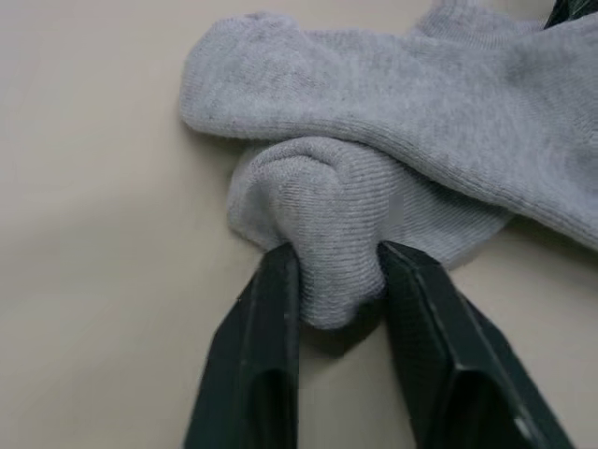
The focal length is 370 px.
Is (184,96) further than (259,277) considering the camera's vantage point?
Yes

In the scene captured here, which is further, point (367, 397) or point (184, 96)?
point (184, 96)

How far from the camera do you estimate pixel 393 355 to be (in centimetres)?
8.0

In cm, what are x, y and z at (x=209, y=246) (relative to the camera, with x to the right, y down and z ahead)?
(-2.4, 0.6, 9.9)

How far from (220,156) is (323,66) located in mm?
44

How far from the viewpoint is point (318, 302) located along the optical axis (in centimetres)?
8.6

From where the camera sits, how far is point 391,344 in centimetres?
8.1

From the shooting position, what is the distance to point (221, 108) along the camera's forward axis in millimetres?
111

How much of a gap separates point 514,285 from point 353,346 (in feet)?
0.142

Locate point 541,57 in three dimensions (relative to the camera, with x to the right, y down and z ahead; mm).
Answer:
(77, -52, 114)

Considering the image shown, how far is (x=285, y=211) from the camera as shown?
0.093 m

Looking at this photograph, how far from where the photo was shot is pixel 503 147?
0.328ft

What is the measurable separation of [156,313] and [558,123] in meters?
0.128

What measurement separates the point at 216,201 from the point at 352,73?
0.192 feet

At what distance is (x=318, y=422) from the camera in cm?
7.9

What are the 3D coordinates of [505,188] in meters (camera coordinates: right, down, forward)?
(0.052, -0.009, 0.092)

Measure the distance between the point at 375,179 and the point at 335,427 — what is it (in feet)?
0.183

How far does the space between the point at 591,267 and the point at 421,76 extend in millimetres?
73

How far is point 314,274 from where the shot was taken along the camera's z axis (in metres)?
0.086

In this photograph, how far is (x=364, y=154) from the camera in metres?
0.090
